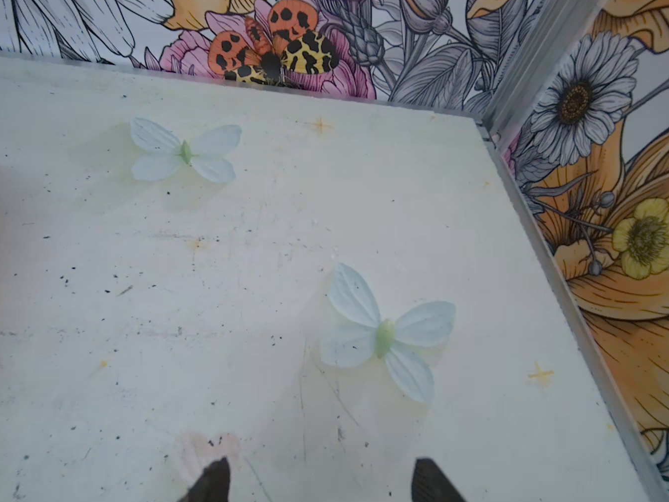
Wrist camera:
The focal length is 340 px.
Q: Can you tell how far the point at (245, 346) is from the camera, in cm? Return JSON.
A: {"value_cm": 22.1}
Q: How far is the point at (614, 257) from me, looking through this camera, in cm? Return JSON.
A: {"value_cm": 33.3}
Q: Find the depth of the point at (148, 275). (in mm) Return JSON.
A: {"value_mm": 237}
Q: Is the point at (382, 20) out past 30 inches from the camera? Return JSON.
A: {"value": false}
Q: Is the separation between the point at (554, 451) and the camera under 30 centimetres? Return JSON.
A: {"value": true}
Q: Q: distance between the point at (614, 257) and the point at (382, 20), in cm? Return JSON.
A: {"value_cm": 33.4}
